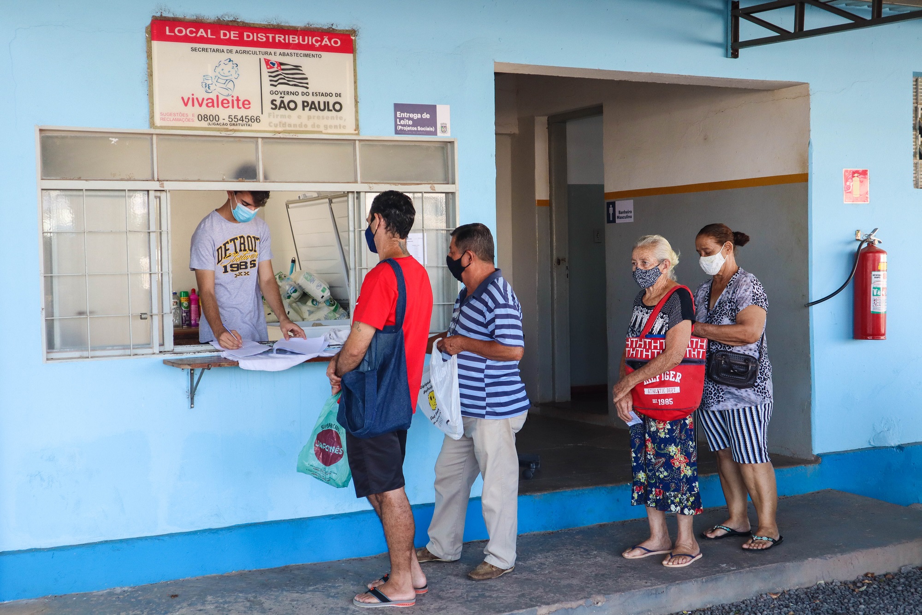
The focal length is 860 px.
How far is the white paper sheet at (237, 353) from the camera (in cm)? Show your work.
Endpoints: (216, 348), (271, 347)
Actual size ≈ 25.5 cm
Size in pixels = √((271 - 216)² + (348 - 347)²) = 55 px
Distance from the camera = focal length · actual size / size in pixels = 860 · 25.5 / 55 = 398.7 cm
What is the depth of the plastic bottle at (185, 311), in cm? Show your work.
Endpoints: (183, 290), (186, 327)
Actual size ≈ 26.7 cm
Size in pixels = √((186 - 183)² + (327 - 290)²) = 37 px
Distance from the camera = focal length · actual size / size in pixels = 860 · 26.7 / 37 = 620.6 cm
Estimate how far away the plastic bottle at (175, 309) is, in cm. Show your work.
Endpoints: (174, 291), (178, 327)
Actual size ≈ 26.4 cm
Size in pixels = √((178 - 174)² + (327 - 291)²) = 36 px
Distance from the camera = focal length · actual size / size in pixels = 860 · 26.4 / 36 = 630.7 cm
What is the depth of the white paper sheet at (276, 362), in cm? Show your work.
Endpoints: (238, 359), (309, 359)
Actual size ≈ 31.3 cm
Size in pixels = 309 - 238 = 71 px
Distance from the camera = focal length · actual size / size in pixels = 860 · 31.3 / 71 = 379.1 cm
